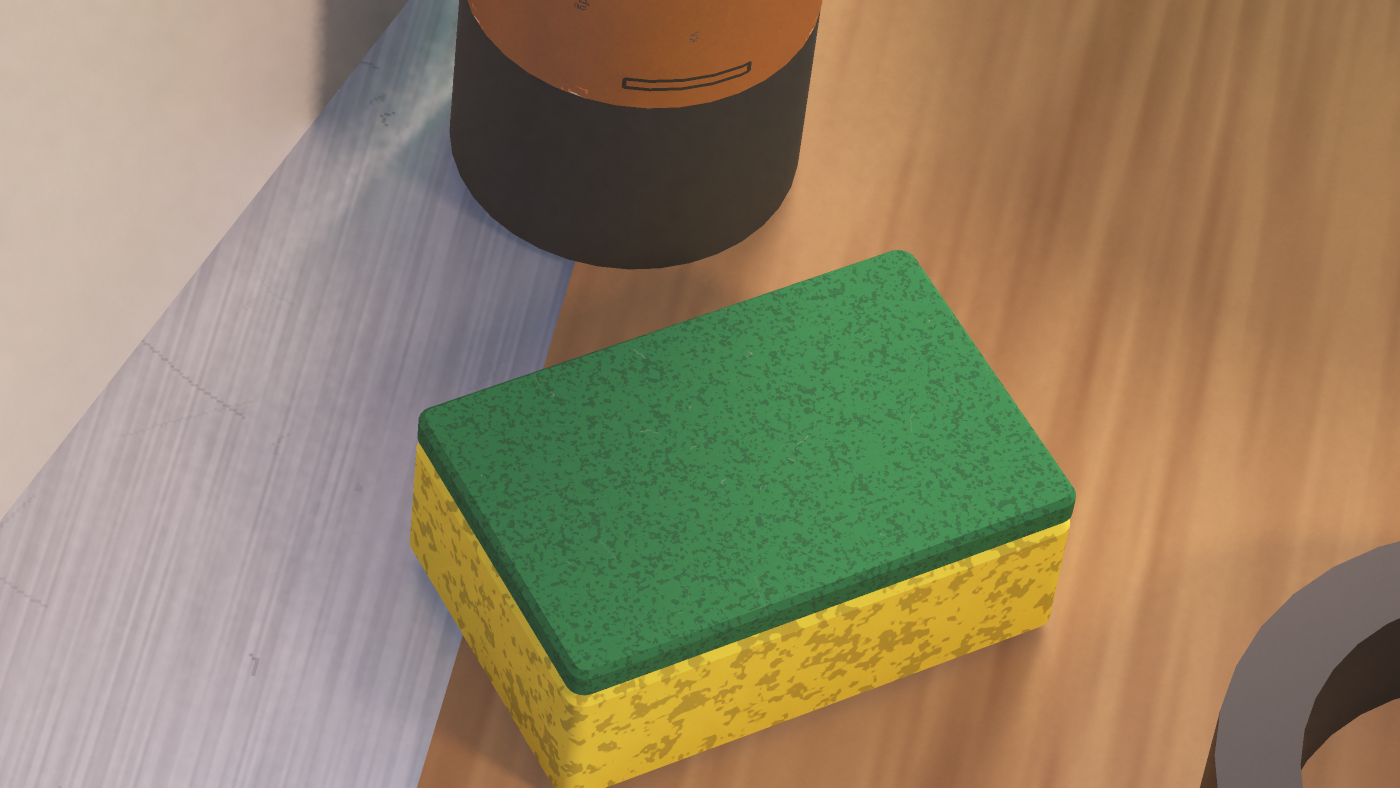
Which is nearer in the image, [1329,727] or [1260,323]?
[1329,727]

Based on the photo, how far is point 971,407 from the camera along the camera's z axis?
87.4 cm

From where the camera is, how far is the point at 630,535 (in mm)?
852

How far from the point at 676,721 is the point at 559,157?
0.355 feet

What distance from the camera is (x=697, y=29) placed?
2.914ft

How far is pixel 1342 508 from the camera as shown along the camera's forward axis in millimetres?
912

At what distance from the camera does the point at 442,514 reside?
86.8 cm

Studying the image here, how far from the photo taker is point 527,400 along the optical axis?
868mm

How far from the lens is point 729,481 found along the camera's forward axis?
0.86m

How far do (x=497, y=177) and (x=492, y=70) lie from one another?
0.02m

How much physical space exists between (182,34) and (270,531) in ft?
0.27

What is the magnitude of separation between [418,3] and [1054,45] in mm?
111

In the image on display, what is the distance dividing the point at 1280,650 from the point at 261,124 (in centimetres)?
19.5

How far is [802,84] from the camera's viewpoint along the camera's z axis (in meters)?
0.92

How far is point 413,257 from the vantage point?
0.93 metres

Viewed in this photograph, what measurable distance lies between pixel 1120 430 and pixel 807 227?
0.07 meters

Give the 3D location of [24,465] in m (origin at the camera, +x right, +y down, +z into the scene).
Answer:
(-0.108, 0.011, 0.888)

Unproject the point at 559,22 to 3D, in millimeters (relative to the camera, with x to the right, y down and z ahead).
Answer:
(-23, -60, 891)

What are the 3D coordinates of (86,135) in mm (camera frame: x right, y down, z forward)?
(-94, -40, 854)

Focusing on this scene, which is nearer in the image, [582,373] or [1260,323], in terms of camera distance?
[582,373]
